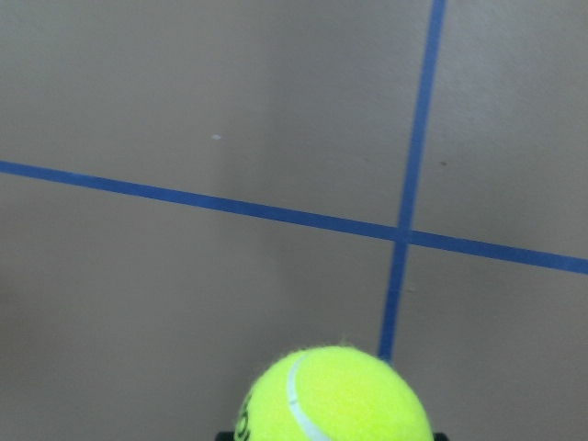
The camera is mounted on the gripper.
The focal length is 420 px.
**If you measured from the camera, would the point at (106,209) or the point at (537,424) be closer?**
point at (537,424)

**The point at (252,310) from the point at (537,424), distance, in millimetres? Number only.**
213

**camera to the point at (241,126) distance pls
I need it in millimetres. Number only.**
337

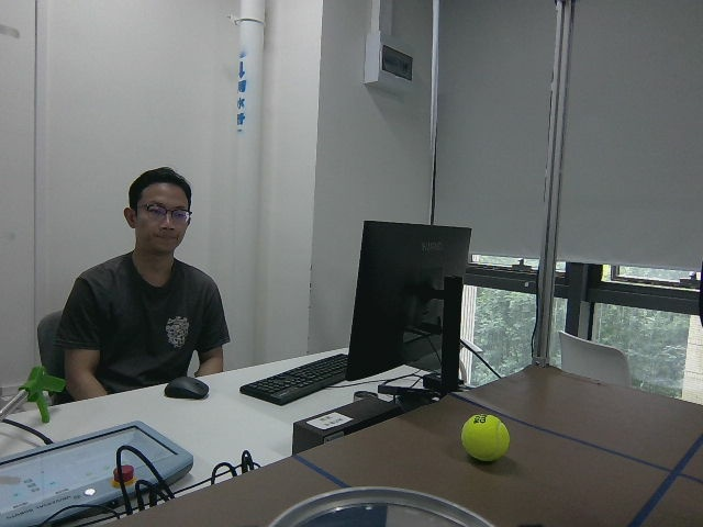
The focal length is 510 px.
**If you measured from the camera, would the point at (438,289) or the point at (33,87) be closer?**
point at (438,289)

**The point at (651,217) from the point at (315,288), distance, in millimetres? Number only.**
1531

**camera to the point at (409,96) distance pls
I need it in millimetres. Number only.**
2683

